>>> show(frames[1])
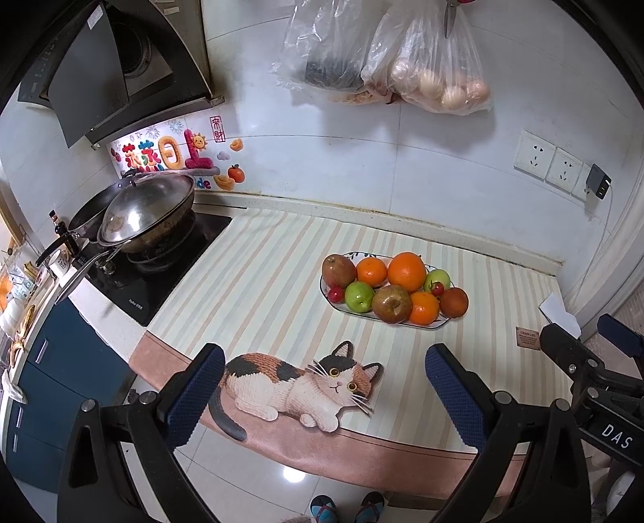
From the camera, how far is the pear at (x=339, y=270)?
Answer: 17.5 in
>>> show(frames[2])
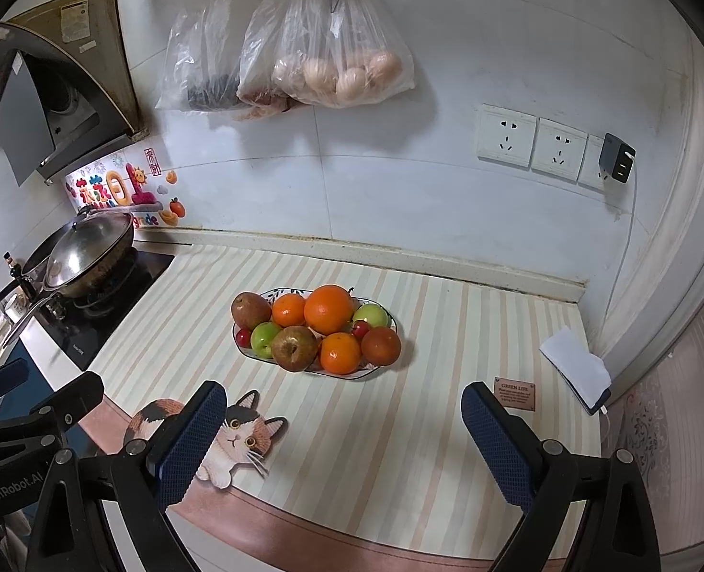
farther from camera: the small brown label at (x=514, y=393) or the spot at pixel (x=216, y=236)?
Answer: the spot at pixel (x=216, y=236)
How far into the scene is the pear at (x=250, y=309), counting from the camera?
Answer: 17.8 in
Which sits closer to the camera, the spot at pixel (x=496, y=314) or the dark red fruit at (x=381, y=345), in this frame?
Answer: the dark red fruit at (x=381, y=345)
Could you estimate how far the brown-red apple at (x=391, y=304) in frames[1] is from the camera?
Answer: 15.1 in
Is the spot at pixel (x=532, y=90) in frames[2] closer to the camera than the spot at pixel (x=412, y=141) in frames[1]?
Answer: yes
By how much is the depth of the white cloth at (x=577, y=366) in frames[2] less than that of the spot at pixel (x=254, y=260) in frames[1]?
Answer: 7.6 in
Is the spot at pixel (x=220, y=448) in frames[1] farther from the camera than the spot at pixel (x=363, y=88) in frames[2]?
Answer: yes
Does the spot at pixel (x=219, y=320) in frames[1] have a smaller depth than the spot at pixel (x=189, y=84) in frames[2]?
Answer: no
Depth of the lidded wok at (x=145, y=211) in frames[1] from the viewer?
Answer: 17.9 in
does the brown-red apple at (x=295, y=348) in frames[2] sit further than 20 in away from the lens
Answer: no
